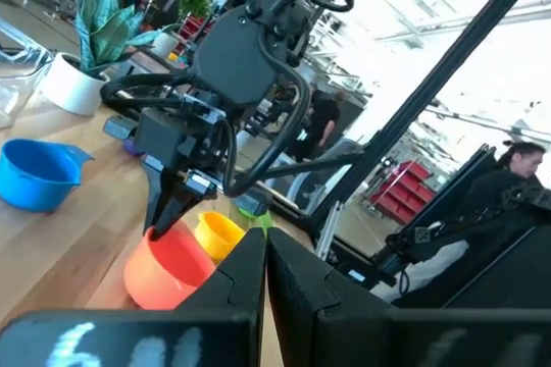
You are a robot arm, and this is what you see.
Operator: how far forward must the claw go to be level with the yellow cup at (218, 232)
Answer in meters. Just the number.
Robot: 0.346
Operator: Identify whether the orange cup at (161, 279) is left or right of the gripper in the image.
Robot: left
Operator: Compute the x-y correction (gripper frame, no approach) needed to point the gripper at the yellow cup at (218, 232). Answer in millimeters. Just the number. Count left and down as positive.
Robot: (40, 179)
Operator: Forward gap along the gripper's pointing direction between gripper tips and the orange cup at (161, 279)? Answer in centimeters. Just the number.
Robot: 14.5
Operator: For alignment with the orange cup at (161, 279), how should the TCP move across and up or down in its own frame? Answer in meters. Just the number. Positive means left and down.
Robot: (0.077, 0.119)
